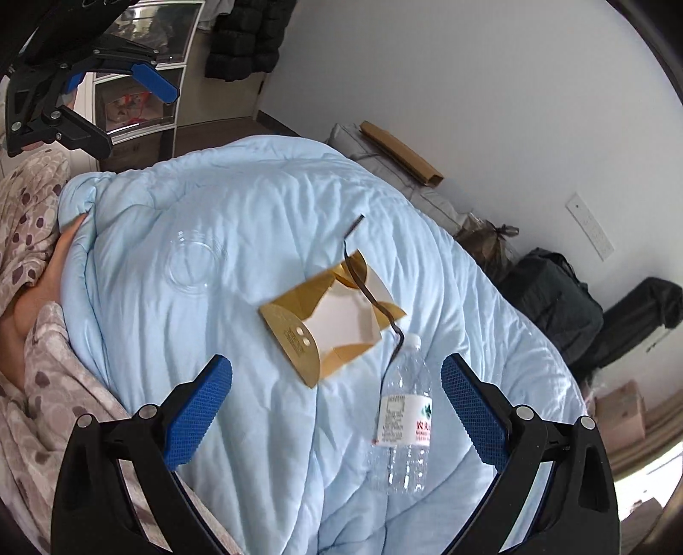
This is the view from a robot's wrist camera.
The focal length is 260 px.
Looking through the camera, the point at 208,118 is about 135.2 centimetres away.
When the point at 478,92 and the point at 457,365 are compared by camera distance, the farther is the point at 478,92.
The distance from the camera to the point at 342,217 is 36.5 centimetres.
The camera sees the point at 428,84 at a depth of 91.2 centimetres.
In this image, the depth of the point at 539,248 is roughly 89.5 centimetres.
